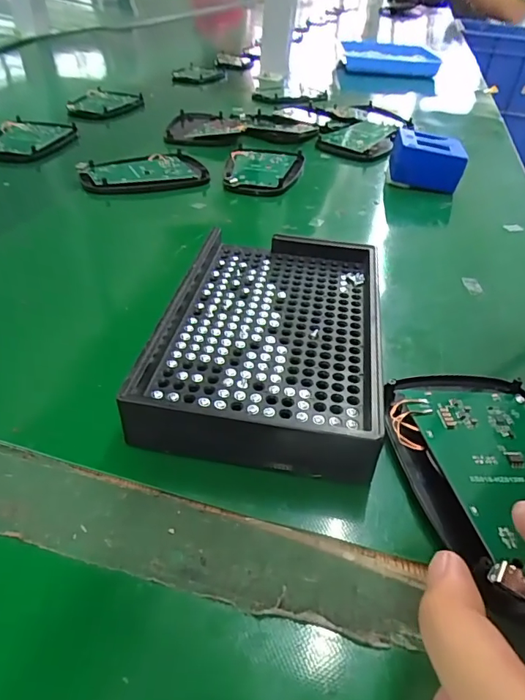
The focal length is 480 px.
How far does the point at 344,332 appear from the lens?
21.0 cm

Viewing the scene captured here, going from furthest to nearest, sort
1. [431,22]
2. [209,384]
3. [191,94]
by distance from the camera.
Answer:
[431,22] → [191,94] → [209,384]

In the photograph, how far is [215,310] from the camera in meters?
0.22

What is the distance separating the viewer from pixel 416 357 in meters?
0.22

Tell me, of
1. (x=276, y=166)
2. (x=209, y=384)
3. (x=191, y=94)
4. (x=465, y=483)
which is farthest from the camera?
(x=191, y=94)

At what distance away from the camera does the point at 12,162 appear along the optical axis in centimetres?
40.5

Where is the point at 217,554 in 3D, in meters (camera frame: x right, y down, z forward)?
(-0.014, 0.062, 0.144)

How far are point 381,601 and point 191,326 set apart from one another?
0.420 ft

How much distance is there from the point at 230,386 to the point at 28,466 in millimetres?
76

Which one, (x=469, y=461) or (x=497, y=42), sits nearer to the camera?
(x=469, y=461)

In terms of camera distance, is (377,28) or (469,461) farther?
(377,28)

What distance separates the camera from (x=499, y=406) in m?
0.19

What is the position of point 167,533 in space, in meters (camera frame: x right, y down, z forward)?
(-0.030, 0.057, 0.149)

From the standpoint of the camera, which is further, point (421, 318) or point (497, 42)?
point (497, 42)

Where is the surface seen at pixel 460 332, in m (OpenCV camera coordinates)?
(0.099, -0.009, 0.239)

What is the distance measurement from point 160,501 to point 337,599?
63 mm

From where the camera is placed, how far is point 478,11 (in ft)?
6.66

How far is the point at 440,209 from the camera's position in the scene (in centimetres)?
36.6

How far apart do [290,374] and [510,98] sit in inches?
70.18

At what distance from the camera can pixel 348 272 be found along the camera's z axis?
250 millimetres

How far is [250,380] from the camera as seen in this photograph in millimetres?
185

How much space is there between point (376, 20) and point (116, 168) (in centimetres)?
217.6

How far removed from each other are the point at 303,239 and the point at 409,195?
0.17 meters
